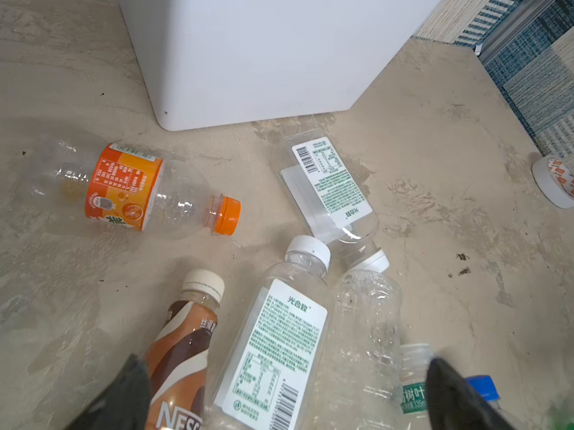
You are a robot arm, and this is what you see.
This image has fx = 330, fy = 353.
From the surface at <406, 293>, how far is the surface at <282, 125>? Answer in a sentence.
The surface at <282, 125> lies at a distance from the surface at <406, 293> of about 23.0cm.
From the surface at <536, 151>, how far is the surface at <395, 131>? Answer in a sentence.
The surface at <395, 131> lies at a distance from the surface at <536, 151> of about 35.6cm.
From the surface at <18, 63>, how far is the surface at <439, 17>? Answer in a sentence.
The surface at <439, 17> lies at a distance from the surface at <18, 63> of about 68.6cm.
Which has the larger depth value, the surface at <395, 131> or the surface at <439, 17>? Answer in a sentence.
Given the surface at <395, 131> and the surface at <439, 17>, the farther one from the lens is the surface at <439, 17>.
Depth reading at the surface at <282, 125>? Answer in a sentence.
The range from the camera to the surface at <282, 125> is 39.9cm.
Which one is more in the foreground, the surface at <18, 63> or the surface at <392, 214>? Answer in a sentence.
Looking at the surface at <18, 63> and the surface at <392, 214>, what sits nearer the lens is the surface at <18, 63>.
Does the surface at <406, 293> or the surface at <536, 151> sit farther from the camera? Answer in a sentence.
Out of the surface at <406, 293> and the surface at <536, 151>, the one further from the camera is the surface at <536, 151>.
